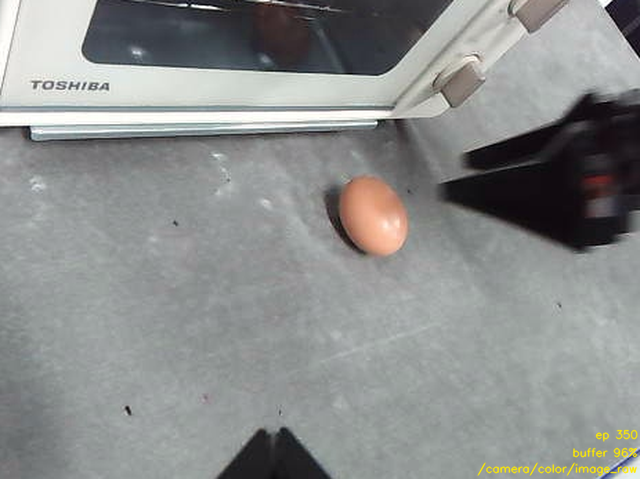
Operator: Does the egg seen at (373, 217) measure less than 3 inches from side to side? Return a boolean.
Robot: True
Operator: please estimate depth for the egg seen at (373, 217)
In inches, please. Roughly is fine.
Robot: 17
